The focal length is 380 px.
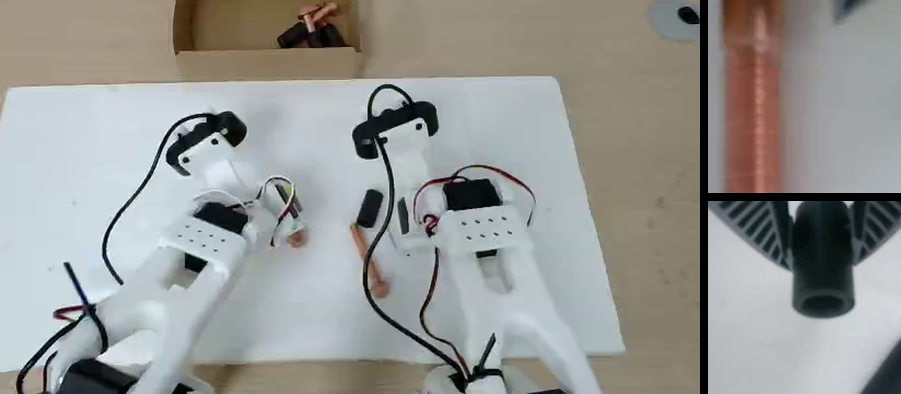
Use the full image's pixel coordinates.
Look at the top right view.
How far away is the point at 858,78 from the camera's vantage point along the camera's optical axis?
0.14 meters

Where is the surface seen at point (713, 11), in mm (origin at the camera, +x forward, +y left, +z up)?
(143, 34, 32)

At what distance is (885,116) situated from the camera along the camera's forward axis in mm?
139

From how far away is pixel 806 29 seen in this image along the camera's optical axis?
13.9 cm

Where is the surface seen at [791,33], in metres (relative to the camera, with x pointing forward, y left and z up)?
(0.139, 0.005, 0.023)

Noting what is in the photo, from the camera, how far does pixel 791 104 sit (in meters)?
0.14

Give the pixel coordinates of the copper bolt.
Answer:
(753, 104)

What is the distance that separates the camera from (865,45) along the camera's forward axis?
140 mm

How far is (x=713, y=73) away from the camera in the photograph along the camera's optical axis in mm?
144

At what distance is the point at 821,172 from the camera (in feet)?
0.45

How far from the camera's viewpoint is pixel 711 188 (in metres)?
0.14
